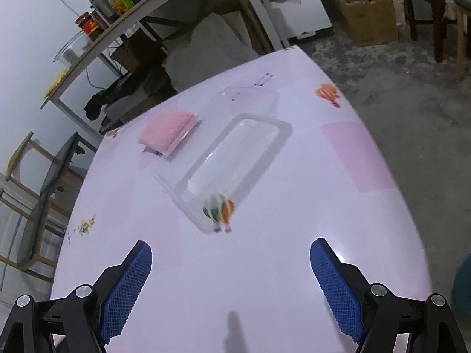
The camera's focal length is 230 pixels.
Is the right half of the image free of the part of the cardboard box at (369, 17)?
No.

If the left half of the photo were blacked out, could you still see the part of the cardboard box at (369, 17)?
Yes.

